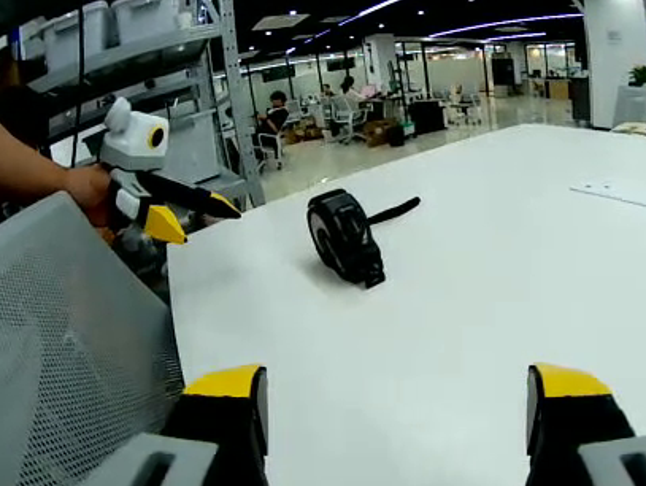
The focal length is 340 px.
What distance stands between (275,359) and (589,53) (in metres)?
5.36

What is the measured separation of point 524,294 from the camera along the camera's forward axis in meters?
0.25

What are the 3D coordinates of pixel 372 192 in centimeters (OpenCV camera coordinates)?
(8.8, -9.0, 59.7)

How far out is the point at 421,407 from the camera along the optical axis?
7.54 inches

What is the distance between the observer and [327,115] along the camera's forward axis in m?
5.33

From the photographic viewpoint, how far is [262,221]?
58.9cm

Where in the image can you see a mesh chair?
[15,345]

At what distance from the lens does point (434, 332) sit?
0.25 metres

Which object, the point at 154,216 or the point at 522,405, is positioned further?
the point at 154,216

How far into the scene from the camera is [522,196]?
1.430 ft

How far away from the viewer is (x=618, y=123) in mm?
795

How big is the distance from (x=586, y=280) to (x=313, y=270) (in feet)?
0.95

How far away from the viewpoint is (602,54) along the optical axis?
2874 millimetres

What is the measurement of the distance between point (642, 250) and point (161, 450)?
0.42 m

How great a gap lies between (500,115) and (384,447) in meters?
5.01

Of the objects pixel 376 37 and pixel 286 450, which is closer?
pixel 286 450

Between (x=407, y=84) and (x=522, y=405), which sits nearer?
(x=522, y=405)

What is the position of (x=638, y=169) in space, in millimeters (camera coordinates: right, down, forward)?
(591, -131, 418)

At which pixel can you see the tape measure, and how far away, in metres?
[343,235], 0.327 metres
